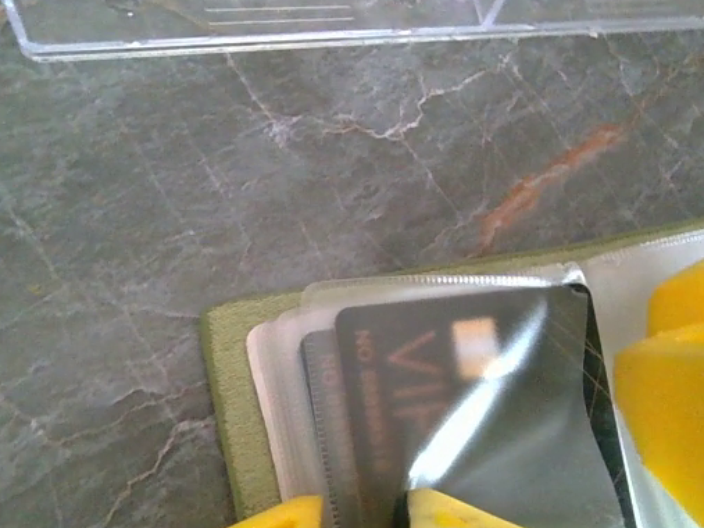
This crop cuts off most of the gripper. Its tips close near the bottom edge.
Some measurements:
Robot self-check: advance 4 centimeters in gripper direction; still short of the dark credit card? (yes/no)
No

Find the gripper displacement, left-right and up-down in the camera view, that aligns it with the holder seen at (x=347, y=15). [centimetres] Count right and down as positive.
[-0.6, -8.1]

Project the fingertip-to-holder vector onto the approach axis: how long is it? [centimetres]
6.9

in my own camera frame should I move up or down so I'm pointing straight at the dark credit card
up

